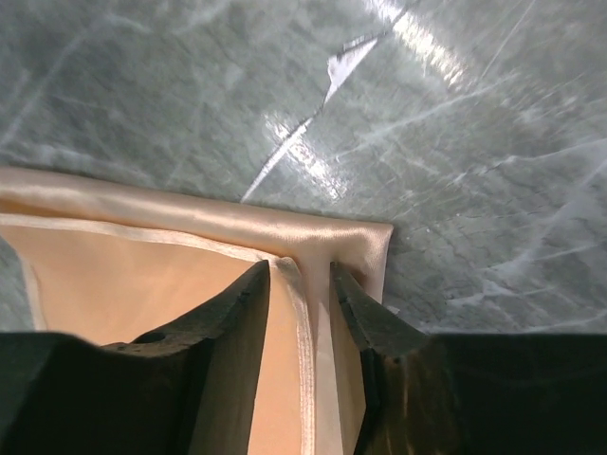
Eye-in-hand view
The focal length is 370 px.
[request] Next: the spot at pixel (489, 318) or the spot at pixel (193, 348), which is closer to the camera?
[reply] The spot at pixel (193, 348).
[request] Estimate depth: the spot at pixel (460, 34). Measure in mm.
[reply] 119 mm.
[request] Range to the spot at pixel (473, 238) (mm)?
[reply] 132 mm.
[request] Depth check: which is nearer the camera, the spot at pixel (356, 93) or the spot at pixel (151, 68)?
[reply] The spot at pixel (356, 93).
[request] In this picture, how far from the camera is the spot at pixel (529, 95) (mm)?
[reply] 115 mm.
